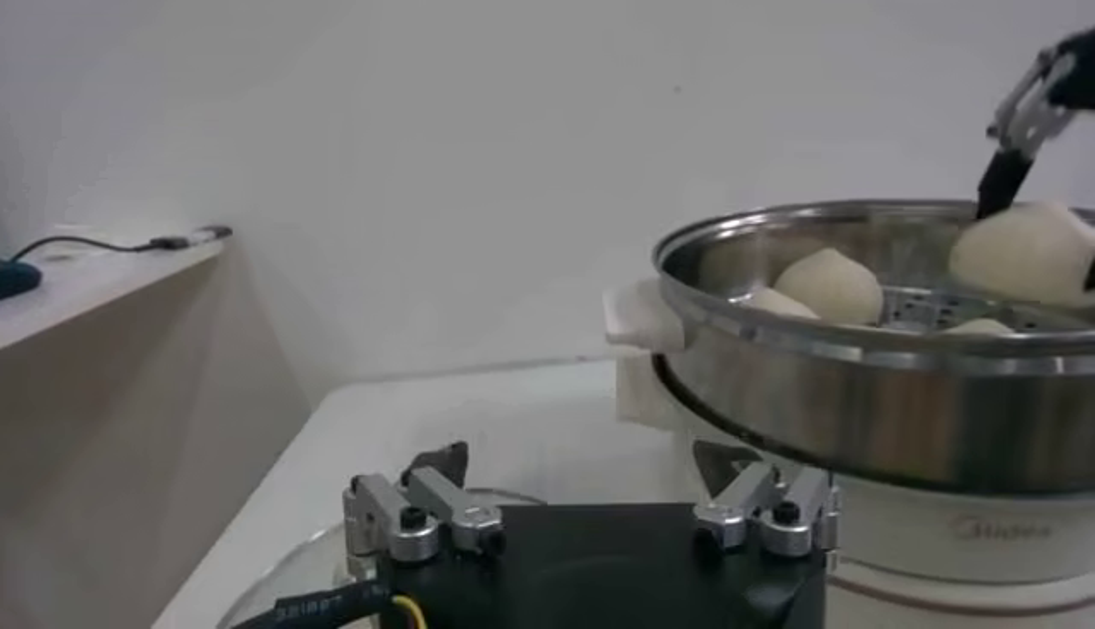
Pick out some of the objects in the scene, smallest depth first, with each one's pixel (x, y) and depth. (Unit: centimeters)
- metal steamer pot: [957, 388]; 22.1 cm
- dark teal object: [16, 277]; 47.1 cm

